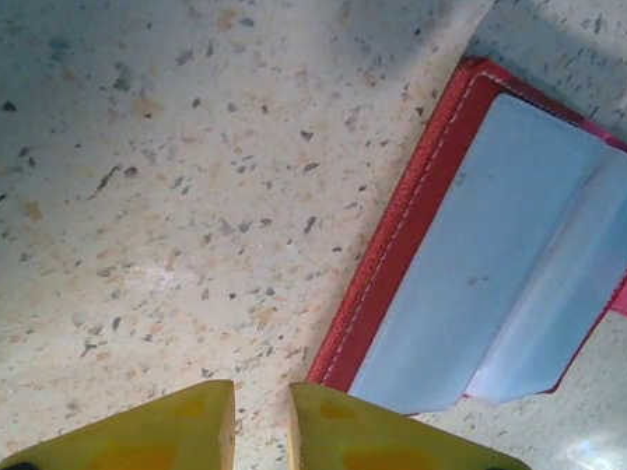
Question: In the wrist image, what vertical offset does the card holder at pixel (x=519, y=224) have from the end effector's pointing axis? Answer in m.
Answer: 0.001 meters up

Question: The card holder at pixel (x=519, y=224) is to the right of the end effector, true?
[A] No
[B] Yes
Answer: B

